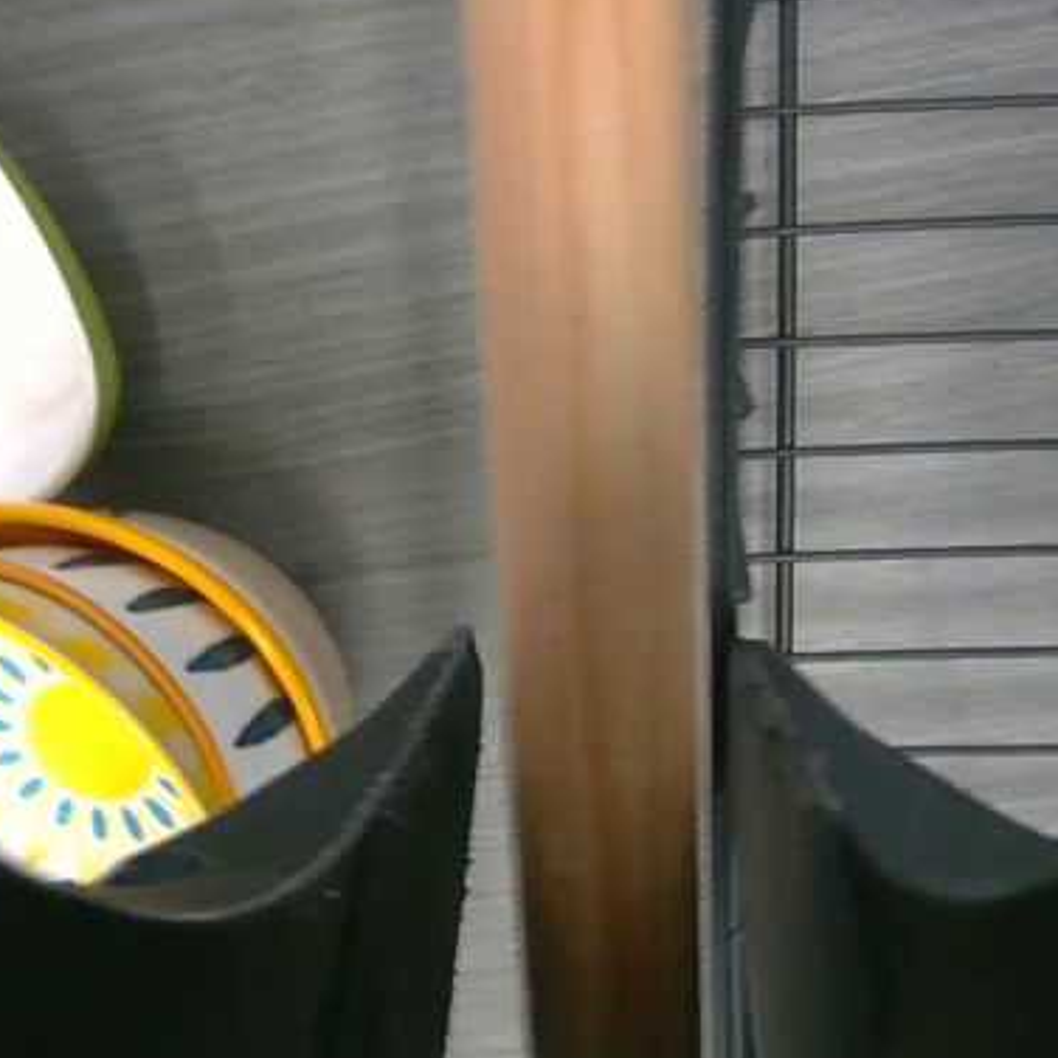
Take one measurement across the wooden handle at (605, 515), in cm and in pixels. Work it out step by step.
Physical span ~ 1.7 cm
Edges: (497, 521), (697, 511)
Apparent span = sqrt((697 - 497)**2 + (521 - 511)**2) = 200 px
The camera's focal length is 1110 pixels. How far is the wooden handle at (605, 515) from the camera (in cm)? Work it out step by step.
Distance = focal length * physical span / apparent span = 1110 * 1.7 / 200 = 9.4 cm
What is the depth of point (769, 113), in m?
0.269
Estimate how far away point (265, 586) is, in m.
0.251
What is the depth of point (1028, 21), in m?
0.264
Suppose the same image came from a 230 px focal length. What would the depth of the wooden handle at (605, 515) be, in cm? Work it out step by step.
Distance = focal length * physical span / apparent span = 230 * 1.7 / 200 = 2.0 cm
